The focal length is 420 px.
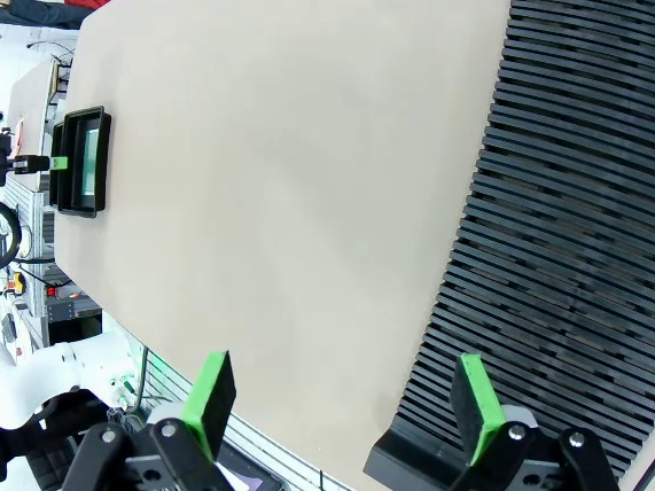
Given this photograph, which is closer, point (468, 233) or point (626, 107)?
point (626, 107)

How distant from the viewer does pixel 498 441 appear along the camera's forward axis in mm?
87

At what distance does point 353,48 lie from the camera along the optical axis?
1.082 feet

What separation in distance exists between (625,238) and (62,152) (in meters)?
0.852

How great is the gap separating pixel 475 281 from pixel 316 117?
0.666ft

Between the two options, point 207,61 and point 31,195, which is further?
point 31,195

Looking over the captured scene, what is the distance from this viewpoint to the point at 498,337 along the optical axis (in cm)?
24.9

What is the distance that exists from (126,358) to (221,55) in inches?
28.95

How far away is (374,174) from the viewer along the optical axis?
1.074ft

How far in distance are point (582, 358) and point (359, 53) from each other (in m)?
0.294

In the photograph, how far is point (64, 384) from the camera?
742mm

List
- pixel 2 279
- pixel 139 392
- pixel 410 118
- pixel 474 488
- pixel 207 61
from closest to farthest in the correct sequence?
pixel 474 488
pixel 410 118
pixel 207 61
pixel 139 392
pixel 2 279

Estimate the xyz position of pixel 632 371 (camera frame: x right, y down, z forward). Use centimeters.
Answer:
(19.0, 7.8, 19.7)

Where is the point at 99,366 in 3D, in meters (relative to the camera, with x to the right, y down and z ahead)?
(-0.523, 0.275, 0.809)

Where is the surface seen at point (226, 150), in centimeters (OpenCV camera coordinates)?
(-11.1, -10.4, 43.3)

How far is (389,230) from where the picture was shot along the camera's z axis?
1.057ft

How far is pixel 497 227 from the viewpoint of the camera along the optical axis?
0.819 ft

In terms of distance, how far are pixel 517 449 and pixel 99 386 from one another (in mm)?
970

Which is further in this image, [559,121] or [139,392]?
[139,392]

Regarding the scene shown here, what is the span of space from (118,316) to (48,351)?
1.057 ft

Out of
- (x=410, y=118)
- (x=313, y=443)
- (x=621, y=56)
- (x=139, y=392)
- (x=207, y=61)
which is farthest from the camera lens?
(x=139, y=392)

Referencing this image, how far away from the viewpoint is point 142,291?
1.853 ft

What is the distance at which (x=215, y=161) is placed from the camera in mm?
446
